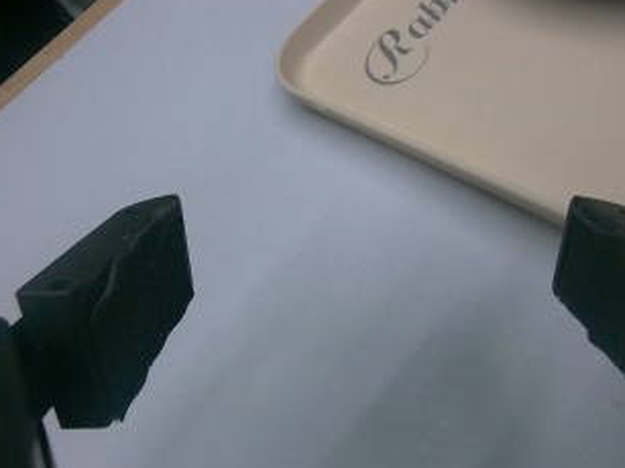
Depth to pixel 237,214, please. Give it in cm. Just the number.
19.3
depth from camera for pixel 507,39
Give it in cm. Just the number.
17.8
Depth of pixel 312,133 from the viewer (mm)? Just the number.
201
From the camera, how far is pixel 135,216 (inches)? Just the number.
3.5
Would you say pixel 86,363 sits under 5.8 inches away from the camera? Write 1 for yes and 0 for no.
1
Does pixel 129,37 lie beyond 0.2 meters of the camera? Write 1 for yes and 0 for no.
1
